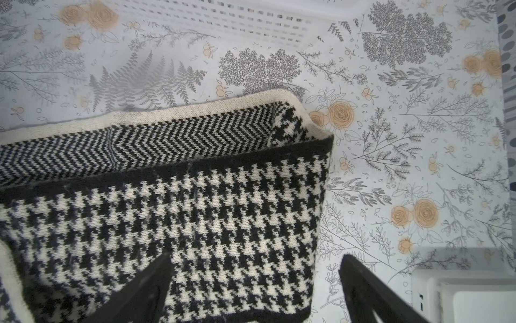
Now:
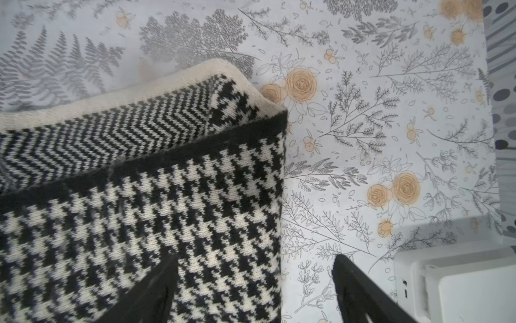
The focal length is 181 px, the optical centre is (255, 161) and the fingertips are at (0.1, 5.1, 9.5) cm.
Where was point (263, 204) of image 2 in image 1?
[310, 207]
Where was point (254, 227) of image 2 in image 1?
[300, 225]
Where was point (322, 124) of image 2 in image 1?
[356, 149]
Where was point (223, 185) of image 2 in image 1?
[280, 187]
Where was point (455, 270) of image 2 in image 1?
[468, 288]
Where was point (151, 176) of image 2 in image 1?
[220, 173]
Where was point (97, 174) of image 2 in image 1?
[179, 166]
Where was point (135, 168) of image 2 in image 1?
[208, 165]
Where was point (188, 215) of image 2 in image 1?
[248, 207]
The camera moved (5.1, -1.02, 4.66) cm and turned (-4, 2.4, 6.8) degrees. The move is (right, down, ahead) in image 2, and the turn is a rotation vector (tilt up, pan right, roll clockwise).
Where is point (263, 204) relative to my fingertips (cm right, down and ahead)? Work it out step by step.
Match in image 1: (310, 207)
Lens distortion: small
With the camera's turn undone = (310, 207) rotated by (4, -2.4, -6.8) degrees = (305, 187)
Shift in x = 305 − 263 = 42 px
Pixels from centre = 305 − 255 = 50 px
Depth = (focal length × move right − pixels from centre × move ahead) / shift = (181 × 5.1 − 50 × 4.66) / 42 = (923.1 − 233) / 42 = 690.1 / 42 = 16.4 cm
Right of the camera ≈ 0.8 cm
Down from the camera ≈ 3.6 cm
Offset = (right, down, depth) − fingertips = (0.8, 3.6, 16.4) − (0.1, 5.1, 9.5) = (0.7, -1.5, 6.9) cm
Would closing now pinch that exact spot? no
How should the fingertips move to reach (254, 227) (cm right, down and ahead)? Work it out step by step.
Match in image 1: (300, 225)
Lens distortion: small
With the camera's turn undone = (300, 225) rotated by (4, -2.4, -6.8) degrees = (297, 205)
Shift in x = 297 − 254 = 43 px
Pixels from centre = 297 − 255 = 42 px
Depth = (focal length × move right − pixels from centre × move ahead) / shift = (181 × 5.1 − 42 × 4.66) / 43 = (923.1 − 195.72) / 43 = 727.38 / 43 = 16.9 cm
Right of the camera ≈ -0.1 cm
Down from the camera ≈ 5.8 cm
Offset = (right, down, depth) − fingertips = (-0.1, 5.8, 16.9) − (0.1, 5.1, 9.5) = (-0.2, 0.7, 7.4) cm
Would closing now pinch that exact spot? no
